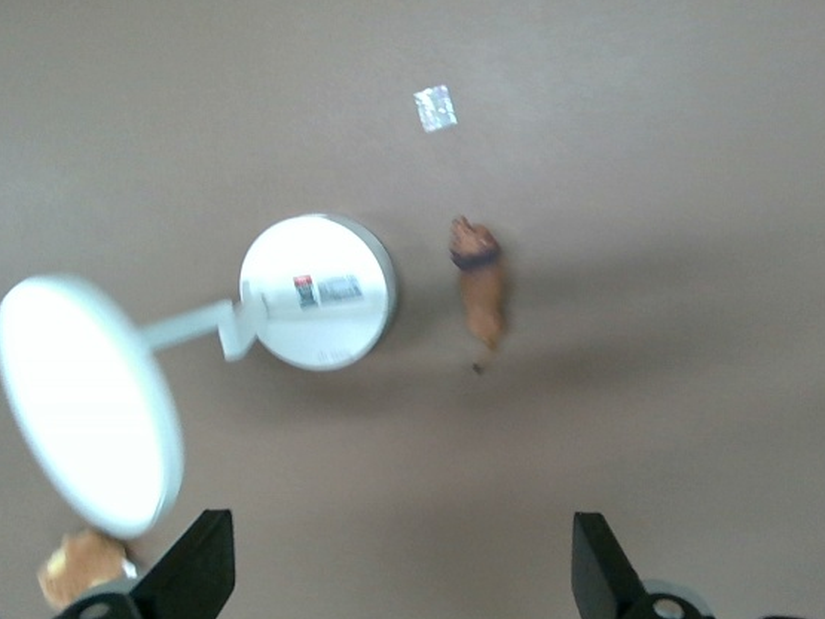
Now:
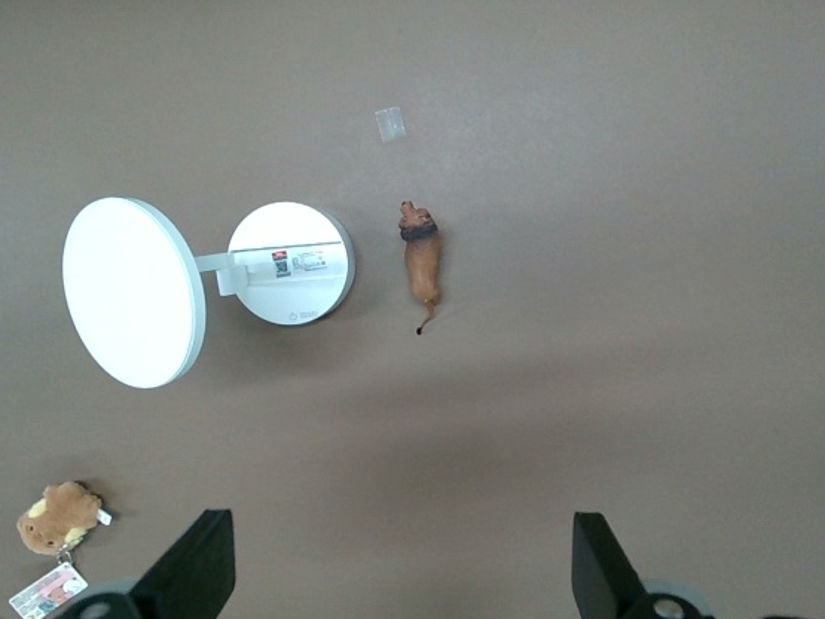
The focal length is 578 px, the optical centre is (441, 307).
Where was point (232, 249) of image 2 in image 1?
[245, 278]
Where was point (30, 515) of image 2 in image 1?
[49, 568]
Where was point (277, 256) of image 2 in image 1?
[300, 282]
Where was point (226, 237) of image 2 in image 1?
[238, 259]
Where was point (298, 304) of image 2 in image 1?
[328, 342]
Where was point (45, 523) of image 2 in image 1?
[65, 579]
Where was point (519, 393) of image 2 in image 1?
[604, 442]
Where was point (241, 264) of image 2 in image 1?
[257, 295]
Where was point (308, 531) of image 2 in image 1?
[354, 590]
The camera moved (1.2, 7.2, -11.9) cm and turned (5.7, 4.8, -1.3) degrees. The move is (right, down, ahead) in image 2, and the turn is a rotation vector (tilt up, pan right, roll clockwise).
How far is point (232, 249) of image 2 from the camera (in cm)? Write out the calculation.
In image 1: (245, 278)
Lens distortion: small
Without the rotation = (245, 278) rotated by (-5.7, -4.8, 1.3) degrees = (189, 330)
Shift in y = 330 - 249 = 81 px
Pixels from centre = 330 - 307 = 23 px
Depth = (focal length * move down - pixels from centre * move ahead) / shift = (578 * 7.2 - 23 * (-11.9)) / 81 = (4161.6 - (-273.7)) / 81 = 4435.3 / 81 = 54.8 cm
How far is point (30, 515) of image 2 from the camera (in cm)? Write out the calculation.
In image 1: (49, 568)
Lens distortion: small
Without the rotation = (49, 568) rotated by (-5.7, -4.8, 1.3) degrees = (-58, 651)
Shift in y = 651 - 515 = 136 px
Pixels from centre = 651 - 307 = 344 px
Depth = (focal length * move down - pixels from centre * move ahead) / shift = (578 * 7.2 - 344 * (-11.9)) / 136 = (4161.6 - (-4093.6)) / 136 = 8255.2 / 136 = 60.7 cm
